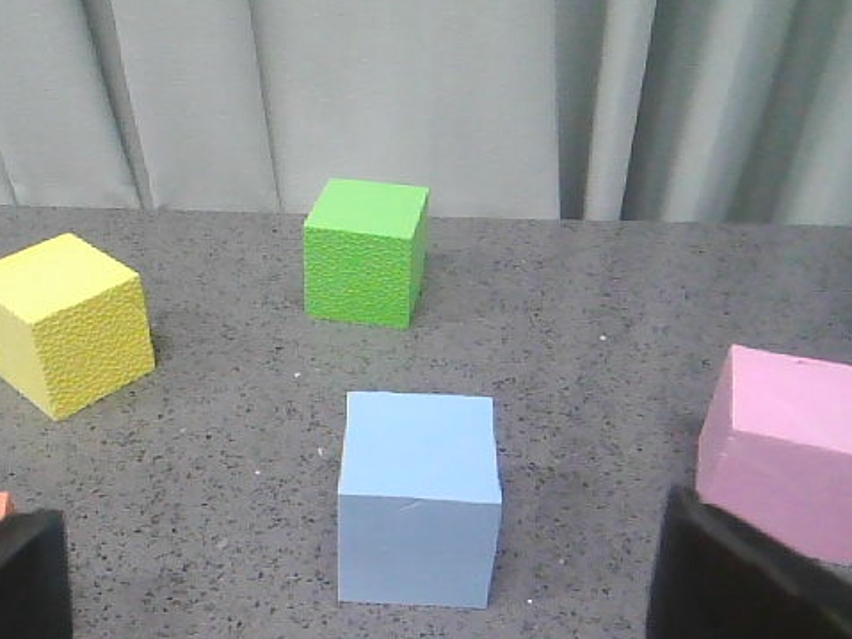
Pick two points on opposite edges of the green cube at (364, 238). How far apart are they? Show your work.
Actual size ~ 8.2 cm
Endpoints: (356, 322), (371, 182)
Size in pixels = sqrt((371 - 356)**2 + (322 - 182)**2) = 141 px
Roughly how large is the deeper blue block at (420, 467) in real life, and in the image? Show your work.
Actual size ~ 8.3 cm
Endpoints: (414, 604), (424, 394)
Size in pixels = sqrt((424 - 414)**2 + (604 - 394)**2) = 210 px
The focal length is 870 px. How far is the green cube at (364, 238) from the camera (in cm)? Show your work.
Depth = focal length * actual size / size in pixels = 870 * 8.2 / 141 = 50.6 cm
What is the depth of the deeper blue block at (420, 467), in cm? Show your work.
Depth = focal length * actual size / size in pixels = 870 * 8.3 / 210 = 34.4 cm
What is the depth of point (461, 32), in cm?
53.7
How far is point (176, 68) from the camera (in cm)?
54.4
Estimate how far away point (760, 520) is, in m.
0.365
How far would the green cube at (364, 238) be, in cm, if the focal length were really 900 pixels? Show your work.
Depth = focal length * actual size / size in pixels = 900 * 8.2 / 141 = 52.3 cm
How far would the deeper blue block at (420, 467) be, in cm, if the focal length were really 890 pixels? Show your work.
Depth = focal length * actual size / size in pixels = 890 * 8.3 / 210 = 35.2 cm
